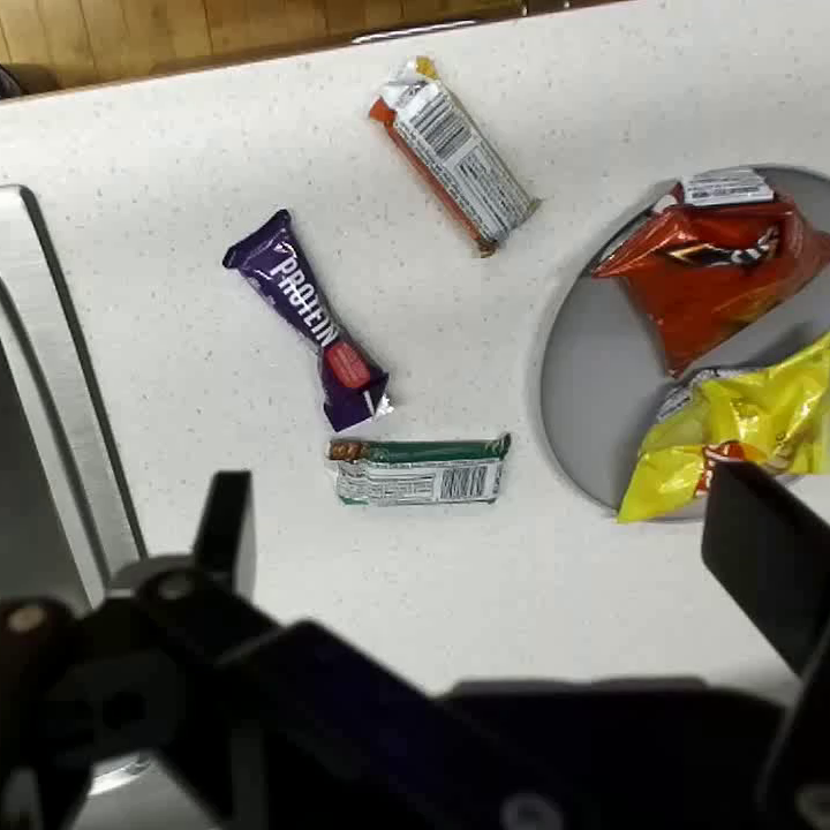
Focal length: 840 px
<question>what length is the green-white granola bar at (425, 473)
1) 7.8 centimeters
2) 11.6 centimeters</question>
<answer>2</answer>
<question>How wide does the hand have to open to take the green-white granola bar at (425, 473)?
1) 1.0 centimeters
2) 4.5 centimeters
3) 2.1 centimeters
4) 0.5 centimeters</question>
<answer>2</answer>
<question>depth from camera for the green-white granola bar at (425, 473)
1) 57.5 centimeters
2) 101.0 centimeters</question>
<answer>1</answer>
